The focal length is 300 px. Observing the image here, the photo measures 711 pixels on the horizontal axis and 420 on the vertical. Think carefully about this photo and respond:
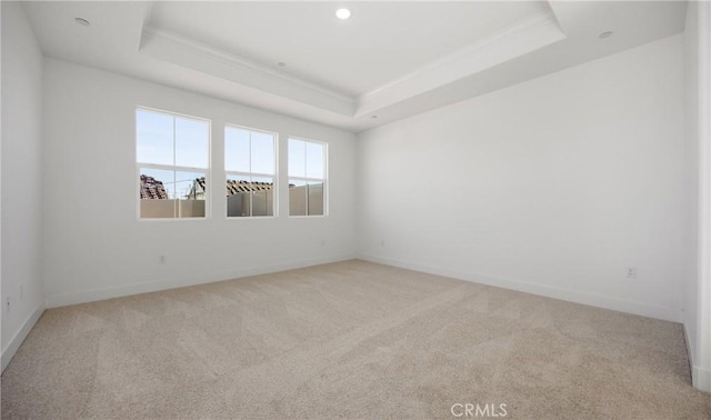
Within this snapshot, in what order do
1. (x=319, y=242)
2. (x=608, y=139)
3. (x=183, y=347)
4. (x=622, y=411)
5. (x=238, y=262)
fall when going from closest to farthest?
(x=622, y=411)
(x=183, y=347)
(x=608, y=139)
(x=238, y=262)
(x=319, y=242)

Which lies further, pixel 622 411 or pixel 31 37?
pixel 31 37

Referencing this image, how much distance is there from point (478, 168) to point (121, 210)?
184 inches

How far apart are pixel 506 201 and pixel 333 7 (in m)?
3.10

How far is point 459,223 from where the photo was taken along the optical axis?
14.8 ft

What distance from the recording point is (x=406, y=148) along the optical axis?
525 centimetres

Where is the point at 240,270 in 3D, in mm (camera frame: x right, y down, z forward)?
(-1749, 921, 4527)

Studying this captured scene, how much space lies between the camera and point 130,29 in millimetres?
2682

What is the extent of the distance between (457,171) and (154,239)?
4.28m

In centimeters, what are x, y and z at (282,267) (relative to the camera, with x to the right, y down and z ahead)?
(-123, 97, 502)

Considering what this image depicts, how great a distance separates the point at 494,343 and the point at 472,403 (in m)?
0.84

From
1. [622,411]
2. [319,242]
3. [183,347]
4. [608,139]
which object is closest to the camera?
[622,411]

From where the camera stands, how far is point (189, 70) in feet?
11.2

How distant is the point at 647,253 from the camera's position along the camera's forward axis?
2947mm

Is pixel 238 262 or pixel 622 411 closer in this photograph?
pixel 622 411

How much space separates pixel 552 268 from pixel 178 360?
3.92 m

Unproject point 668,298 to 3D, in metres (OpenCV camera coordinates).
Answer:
(2.98, 0.84, 2.83)

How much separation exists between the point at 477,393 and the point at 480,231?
9.39 ft

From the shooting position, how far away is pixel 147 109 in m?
3.80

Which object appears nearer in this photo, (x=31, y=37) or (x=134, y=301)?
(x=31, y=37)

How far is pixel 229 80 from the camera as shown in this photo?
3678mm

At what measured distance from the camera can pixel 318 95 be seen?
4.58 metres

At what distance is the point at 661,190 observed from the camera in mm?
2871
